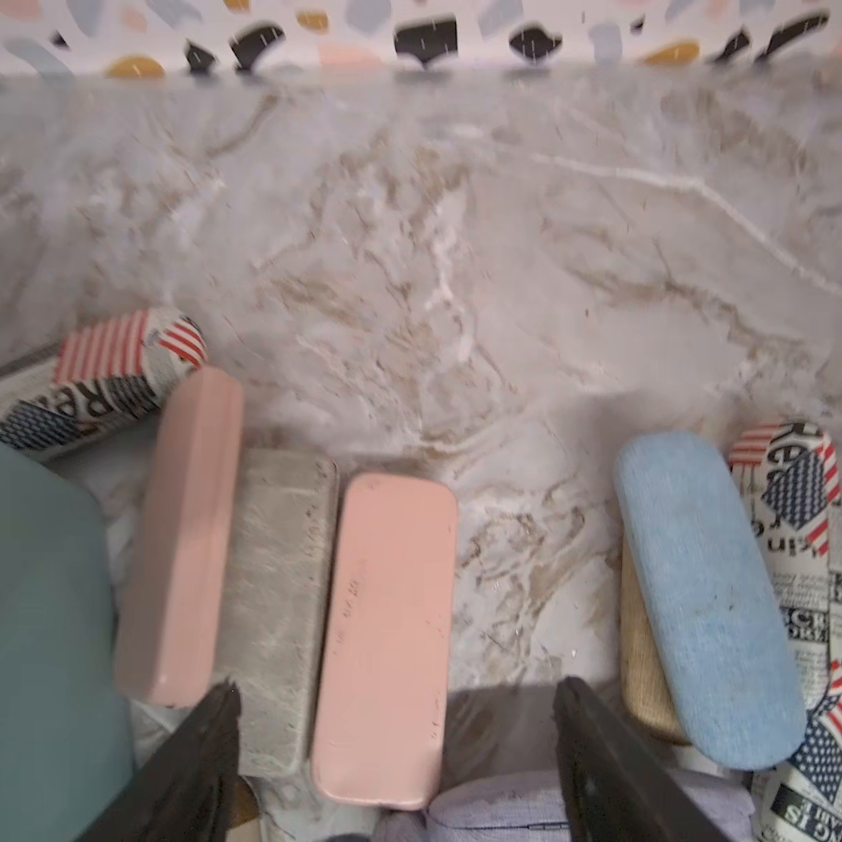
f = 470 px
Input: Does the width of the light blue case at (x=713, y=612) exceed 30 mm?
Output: Yes
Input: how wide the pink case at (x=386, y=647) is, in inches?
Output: 2.6
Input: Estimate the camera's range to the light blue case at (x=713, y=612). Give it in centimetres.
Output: 23.6
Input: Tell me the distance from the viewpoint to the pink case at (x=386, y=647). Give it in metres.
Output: 0.257
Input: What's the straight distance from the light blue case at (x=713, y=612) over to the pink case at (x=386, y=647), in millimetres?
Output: 168
